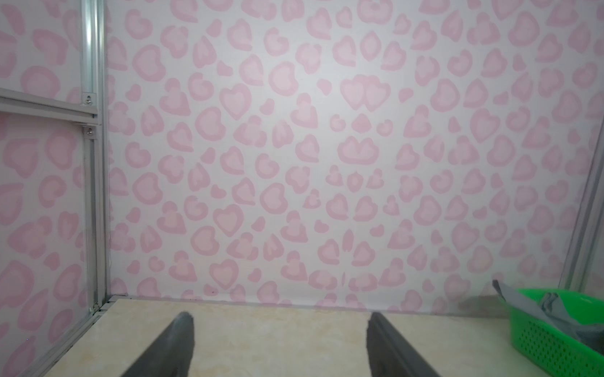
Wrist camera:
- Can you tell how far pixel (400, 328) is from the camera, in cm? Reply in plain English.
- Pixel (400, 328) is at a depth of 58 cm.
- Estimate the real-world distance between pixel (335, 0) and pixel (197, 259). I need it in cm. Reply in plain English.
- The actual distance between pixel (335, 0) and pixel (197, 259) is close to 65 cm.
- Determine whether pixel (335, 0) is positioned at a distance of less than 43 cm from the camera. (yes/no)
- no
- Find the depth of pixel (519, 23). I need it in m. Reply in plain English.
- The depth of pixel (519, 23) is 0.62 m.
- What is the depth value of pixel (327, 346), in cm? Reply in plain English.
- From where the picture was taken, pixel (327, 346) is about 49 cm away.
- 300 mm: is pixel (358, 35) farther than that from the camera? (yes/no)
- yes
